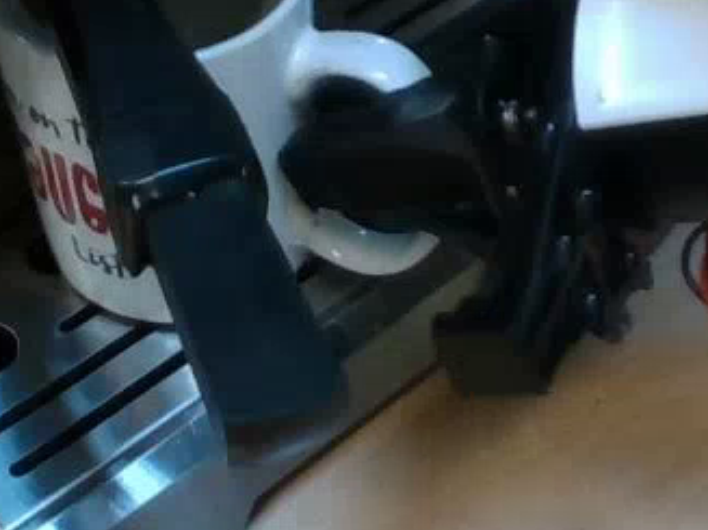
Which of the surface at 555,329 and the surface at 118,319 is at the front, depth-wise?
surface at 555,329
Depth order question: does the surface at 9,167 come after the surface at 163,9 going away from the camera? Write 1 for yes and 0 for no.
1
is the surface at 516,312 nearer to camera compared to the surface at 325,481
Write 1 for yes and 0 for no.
1
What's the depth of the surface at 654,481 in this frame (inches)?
15.9
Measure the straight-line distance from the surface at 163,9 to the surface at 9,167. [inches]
7.0
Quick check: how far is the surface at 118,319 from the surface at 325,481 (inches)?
3.3
